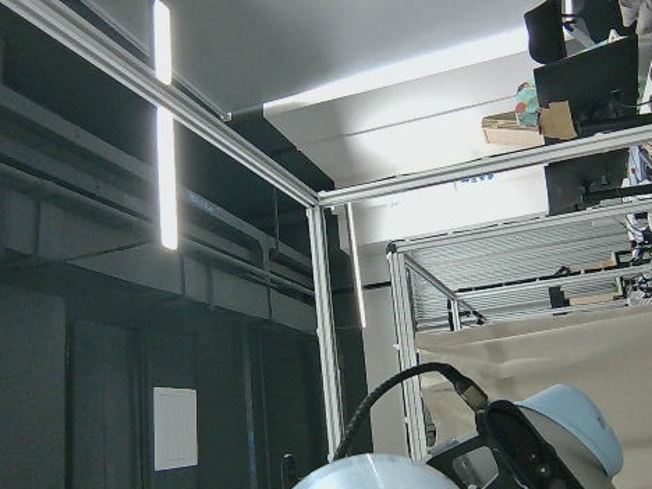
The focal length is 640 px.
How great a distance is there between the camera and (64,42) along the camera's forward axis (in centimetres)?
82.8

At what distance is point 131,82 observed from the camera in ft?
3.077

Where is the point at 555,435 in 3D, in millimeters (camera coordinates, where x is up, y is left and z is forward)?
(-124, -149, 406)

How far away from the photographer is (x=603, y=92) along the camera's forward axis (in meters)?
2.125

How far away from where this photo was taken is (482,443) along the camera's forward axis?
0.364 meters

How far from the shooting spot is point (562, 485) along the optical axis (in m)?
0.340

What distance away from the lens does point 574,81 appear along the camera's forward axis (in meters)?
2.098

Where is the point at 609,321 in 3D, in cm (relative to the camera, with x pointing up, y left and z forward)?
(-22.0, -81.5, 180.6)

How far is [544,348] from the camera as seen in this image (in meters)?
1.861

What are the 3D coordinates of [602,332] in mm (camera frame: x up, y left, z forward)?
(-252, -794, 1804)

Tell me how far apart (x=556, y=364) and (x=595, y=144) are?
0.755 meters

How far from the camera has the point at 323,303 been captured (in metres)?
1.475

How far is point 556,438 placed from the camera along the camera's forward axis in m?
0.405

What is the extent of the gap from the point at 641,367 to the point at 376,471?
1762mm
